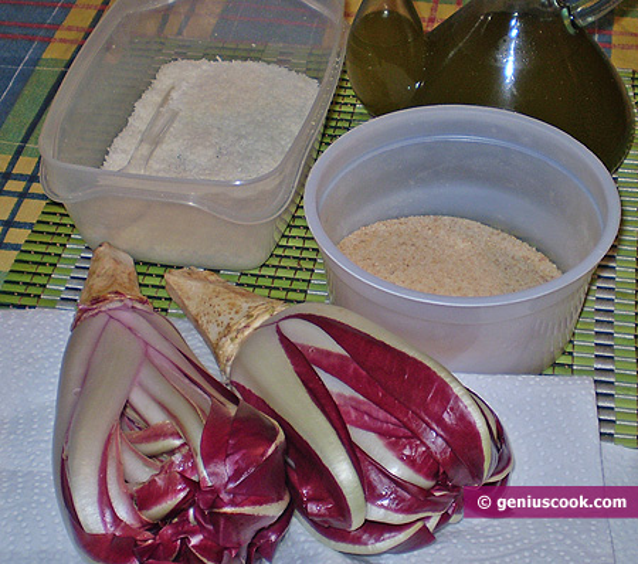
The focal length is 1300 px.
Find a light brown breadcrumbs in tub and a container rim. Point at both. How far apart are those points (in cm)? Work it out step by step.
Light brown breadcrumbs in tub: at (447, 255), depth ≈ 51.9 cm
Container rim: at (461, 116), depth ≈ 51.7 cm
Difference in the image plane ≈ 5.5 cm
Depth difference = 51.9 - 51.7 = 0.2 cm
Distance = sqrt(difference in the image plane^2 + depth difference^2) = sqrt(5.5^2 + 0.2^2) = 5.5 cm
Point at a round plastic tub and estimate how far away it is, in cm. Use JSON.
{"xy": [472, 189], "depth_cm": 53.6}
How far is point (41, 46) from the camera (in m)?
0.681
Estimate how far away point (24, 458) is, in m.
0.471
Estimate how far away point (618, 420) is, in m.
0.489
